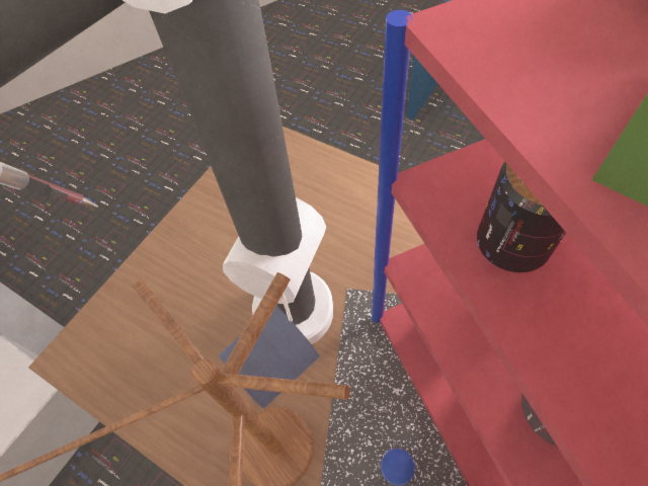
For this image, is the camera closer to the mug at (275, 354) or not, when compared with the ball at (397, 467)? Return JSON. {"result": true}
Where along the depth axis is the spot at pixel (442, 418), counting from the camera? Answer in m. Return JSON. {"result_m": 0.643}
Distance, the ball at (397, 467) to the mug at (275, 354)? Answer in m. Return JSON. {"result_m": 0.247}
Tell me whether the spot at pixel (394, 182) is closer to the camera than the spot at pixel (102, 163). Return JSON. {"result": true}
